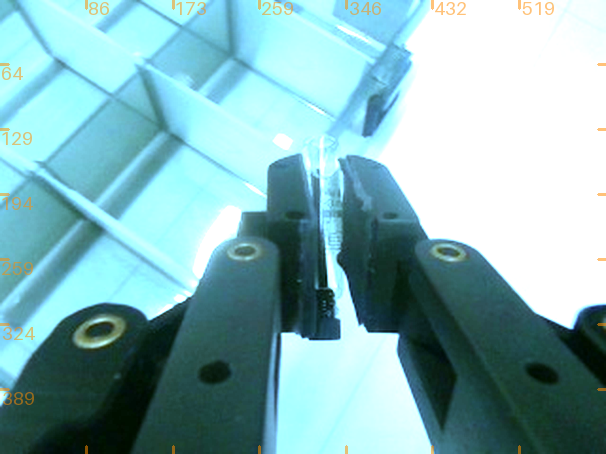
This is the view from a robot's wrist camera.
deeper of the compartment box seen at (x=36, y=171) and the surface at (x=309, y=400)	surface at (x=309, y=400)
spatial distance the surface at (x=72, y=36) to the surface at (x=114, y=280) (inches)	4
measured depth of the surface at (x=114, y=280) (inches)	6
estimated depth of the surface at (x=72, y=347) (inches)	2
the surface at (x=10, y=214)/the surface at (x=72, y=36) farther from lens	surface at (x=72, y=36)
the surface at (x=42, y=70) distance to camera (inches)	7
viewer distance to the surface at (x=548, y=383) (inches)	2
